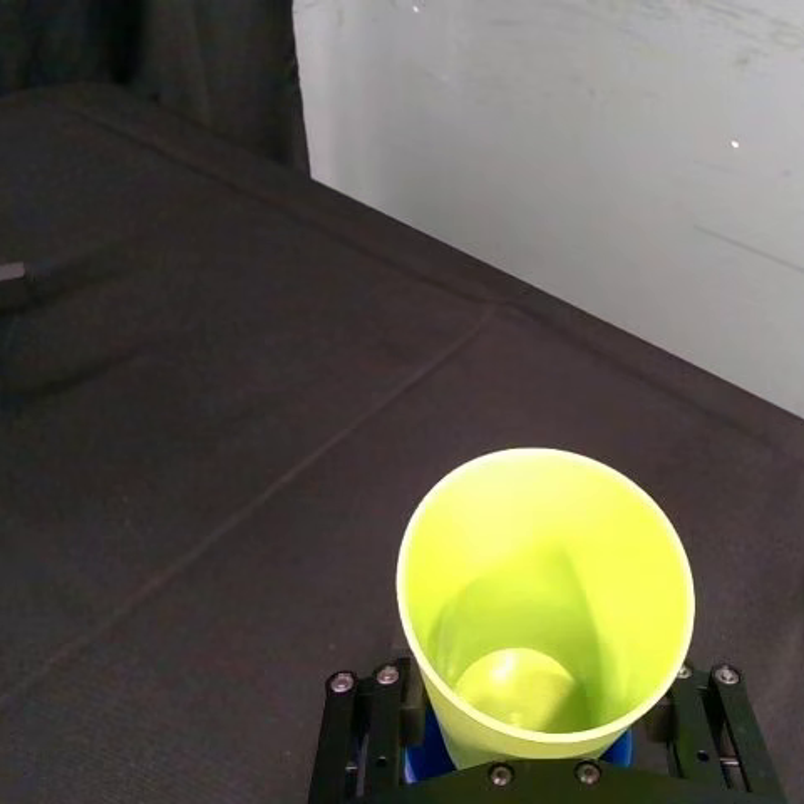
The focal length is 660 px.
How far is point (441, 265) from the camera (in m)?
0.51
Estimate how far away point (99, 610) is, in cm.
29.4
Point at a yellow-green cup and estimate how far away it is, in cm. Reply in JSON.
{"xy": [548, 595], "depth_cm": 17.6}
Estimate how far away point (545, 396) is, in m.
0.41
